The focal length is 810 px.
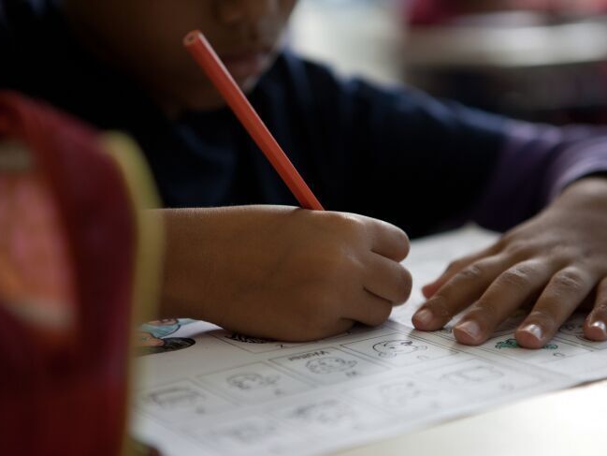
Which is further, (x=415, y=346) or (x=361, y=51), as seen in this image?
(x=361, y=51)

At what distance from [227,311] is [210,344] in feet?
0.07

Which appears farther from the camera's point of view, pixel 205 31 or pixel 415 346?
pixel 205 31

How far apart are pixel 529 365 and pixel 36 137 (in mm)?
288

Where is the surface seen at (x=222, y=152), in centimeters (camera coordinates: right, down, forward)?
(-9, -8, 85)

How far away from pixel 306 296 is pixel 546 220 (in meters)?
0.24

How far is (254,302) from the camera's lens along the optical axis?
0.46m

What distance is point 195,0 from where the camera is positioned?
635mm

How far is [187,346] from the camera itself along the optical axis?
448mm

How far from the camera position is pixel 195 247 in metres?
0.46

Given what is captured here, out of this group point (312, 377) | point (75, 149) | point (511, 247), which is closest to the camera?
point (75, 149)

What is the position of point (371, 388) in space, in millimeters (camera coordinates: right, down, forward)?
(32, 75, 379)

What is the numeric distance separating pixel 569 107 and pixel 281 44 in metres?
1.27

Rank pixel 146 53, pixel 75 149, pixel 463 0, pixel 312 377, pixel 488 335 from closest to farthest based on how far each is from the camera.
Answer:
pixel 75 149
pixel 312 377
pixel 488 335
pixel 146 53
pixel 463 0

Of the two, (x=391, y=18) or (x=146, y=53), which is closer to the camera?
(x=146, y=53)

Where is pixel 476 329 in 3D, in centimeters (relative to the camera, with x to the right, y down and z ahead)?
(10, 6, 46)

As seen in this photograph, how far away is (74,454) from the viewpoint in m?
0.23

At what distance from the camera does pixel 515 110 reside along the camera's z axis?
2002mm

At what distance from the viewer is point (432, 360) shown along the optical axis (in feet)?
1.39

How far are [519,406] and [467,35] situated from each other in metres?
1.94

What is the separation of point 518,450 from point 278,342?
0.18 meters

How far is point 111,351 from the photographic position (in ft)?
0.76

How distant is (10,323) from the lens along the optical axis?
221mm
